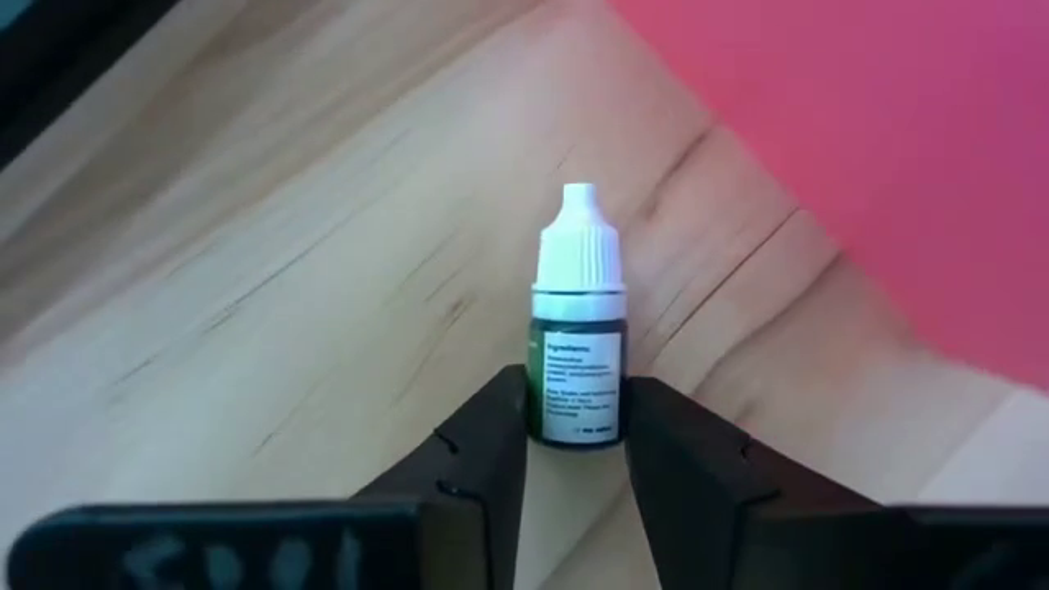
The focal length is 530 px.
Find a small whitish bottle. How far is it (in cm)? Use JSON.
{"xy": [577, 343], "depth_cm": 9.4}
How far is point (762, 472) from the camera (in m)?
0.065
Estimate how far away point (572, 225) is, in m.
0.098
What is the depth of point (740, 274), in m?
0.110
